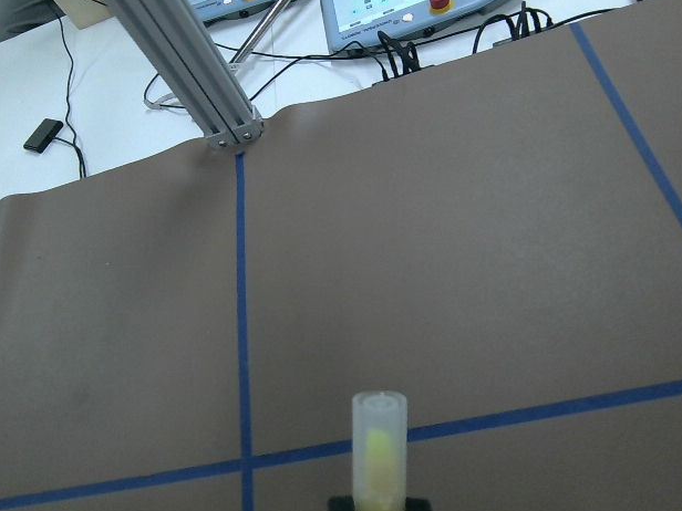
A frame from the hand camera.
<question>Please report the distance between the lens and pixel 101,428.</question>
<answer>49.1 centimetres</answer>
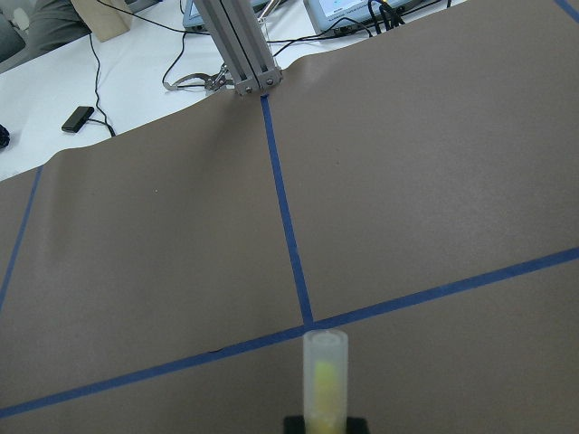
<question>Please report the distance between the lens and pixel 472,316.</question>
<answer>34.9 centimetres</answer>
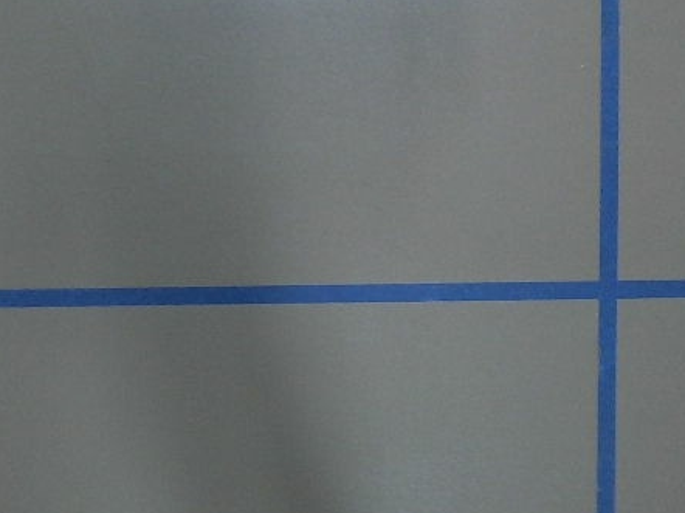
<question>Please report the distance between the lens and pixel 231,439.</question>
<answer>39.1 centimetres</answer>
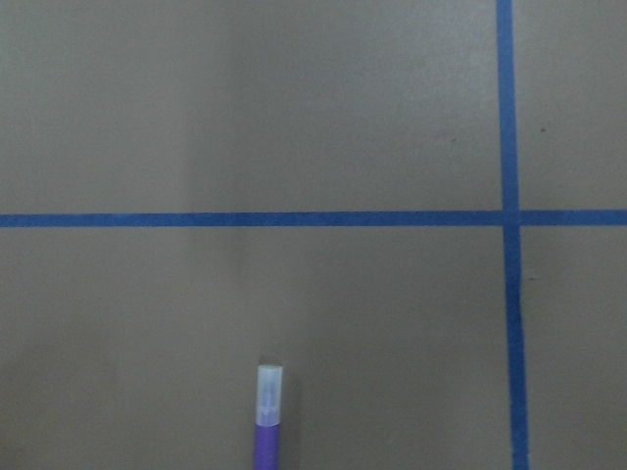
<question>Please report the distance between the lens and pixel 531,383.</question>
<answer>24.3 centimetres</answer>
